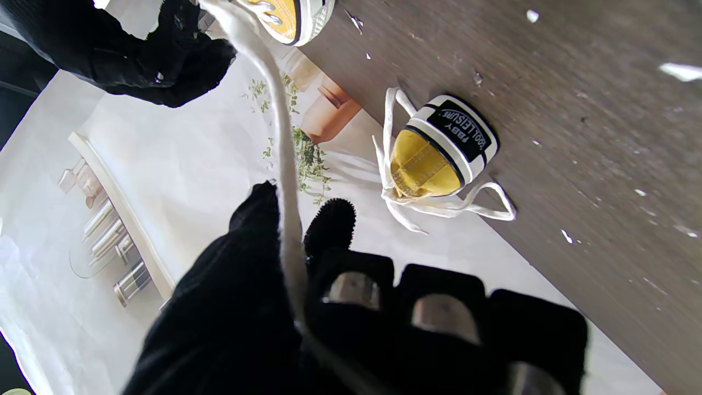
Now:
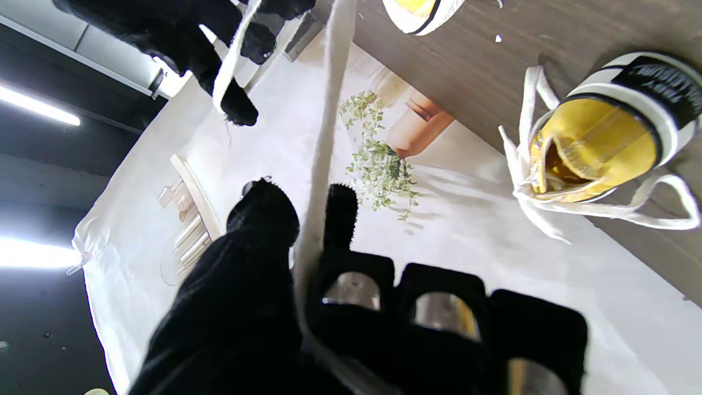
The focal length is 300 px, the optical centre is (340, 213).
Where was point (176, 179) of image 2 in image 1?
[78, 160]
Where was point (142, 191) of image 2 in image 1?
[37, 175]
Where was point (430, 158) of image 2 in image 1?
[341, 145]
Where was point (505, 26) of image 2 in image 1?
[369, 49]
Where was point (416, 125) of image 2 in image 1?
[328, 112]
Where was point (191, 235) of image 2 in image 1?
[102, 223]
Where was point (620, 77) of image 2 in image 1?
[433, 116]
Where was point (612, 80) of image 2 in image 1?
[427, 118]
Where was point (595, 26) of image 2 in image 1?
[421, 69]
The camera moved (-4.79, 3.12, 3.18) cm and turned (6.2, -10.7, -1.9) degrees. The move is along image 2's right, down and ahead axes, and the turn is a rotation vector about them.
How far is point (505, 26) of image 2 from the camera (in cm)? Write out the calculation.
In image 1: (369, 49)
Lens distortion: small
With the camera's turn undone = (369, 49) rotated by (-6.2, 10.7, 1.9) degrees = (429, 86)
Shift in x = 429 - 505 = -76 px
Pixels from centre = 429 - 340 = 89 px
Depth = (focal length · move right - pixels from centre · move ahead) / shift = (300 · (-4.79) - 89 · 3.18) / (-76) = (-1437 - 283.02) / (-76) = -1720.02 / (-76) = 22.6 cm
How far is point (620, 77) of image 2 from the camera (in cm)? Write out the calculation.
In image 1: (433, 116)
Lens distortion: small
With the camera's turn undone = (433, 116) rotated by (-6.2, 10.7, 1.9) degrees = (498, 149)
Shift in x = 498 - 620 = -122 px
Pixels from centre = 498 - 340 = 158 px
Depth = (focal length · move right - pixels from centre · move ahead) / shift = (300 · (-4.79) - 158 · 3.18) / (-122) = (-1437 - 502.44) / (-122) = -1939.44 / (-122) = 15.9 cm
